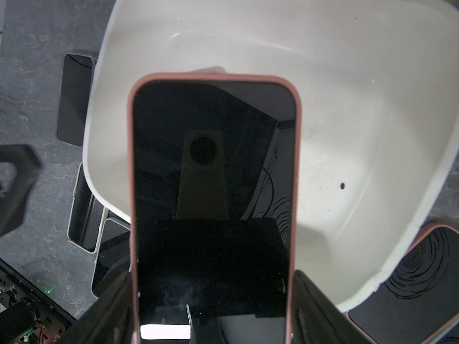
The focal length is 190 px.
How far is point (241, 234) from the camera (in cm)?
9.5
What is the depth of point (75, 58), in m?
0.35
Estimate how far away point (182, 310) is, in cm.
9.2
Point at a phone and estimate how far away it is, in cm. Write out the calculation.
Pixel: (231, 208)
Endpoints: (131, 208), (295, 208)
Span in the image = 295 - 131 = 164 px
Physical span ≈ 7.8 cm
Depth = focal length × physical span / span in the image = 190 × 7.8 / 164 = 9.0 cm
